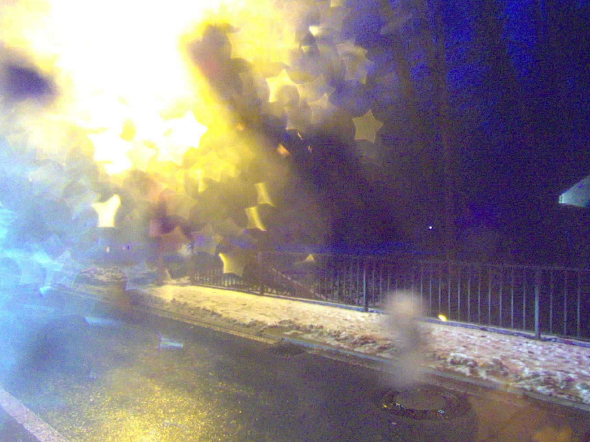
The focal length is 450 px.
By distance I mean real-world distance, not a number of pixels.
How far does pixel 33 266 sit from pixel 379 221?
39242 millimetres

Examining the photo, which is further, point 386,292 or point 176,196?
point 386,292

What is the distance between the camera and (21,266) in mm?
18198

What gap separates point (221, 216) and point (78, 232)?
91.5ft

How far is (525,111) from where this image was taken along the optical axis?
17619mm

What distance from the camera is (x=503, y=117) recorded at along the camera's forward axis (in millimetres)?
21503

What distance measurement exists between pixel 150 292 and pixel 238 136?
382 inches

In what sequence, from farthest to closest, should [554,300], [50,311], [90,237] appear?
1. [90,237]
2. [554,300]
3. [50,311]

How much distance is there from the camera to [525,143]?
21.2 meters

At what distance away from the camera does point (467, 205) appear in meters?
16.6

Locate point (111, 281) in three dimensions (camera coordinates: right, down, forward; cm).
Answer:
(-510, 165, 1295)

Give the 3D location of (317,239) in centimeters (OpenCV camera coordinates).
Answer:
(301, 232, 5797)

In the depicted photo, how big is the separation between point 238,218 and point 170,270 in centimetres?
5599

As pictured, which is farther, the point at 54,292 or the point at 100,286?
the point at 100,286

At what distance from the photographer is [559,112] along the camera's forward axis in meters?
20.3

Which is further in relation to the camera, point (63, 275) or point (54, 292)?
point (63, 275)

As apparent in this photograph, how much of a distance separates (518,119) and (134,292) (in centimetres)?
1960

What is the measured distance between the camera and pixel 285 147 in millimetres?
16412

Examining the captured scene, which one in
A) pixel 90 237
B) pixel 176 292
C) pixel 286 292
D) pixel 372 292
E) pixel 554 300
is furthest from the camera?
pixel 90 237

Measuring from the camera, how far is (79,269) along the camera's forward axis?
15.3m

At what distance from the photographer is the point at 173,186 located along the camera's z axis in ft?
39.7

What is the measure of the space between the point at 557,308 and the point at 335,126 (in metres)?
12.3

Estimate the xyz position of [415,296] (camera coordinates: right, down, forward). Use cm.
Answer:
(407, 248, 1485)
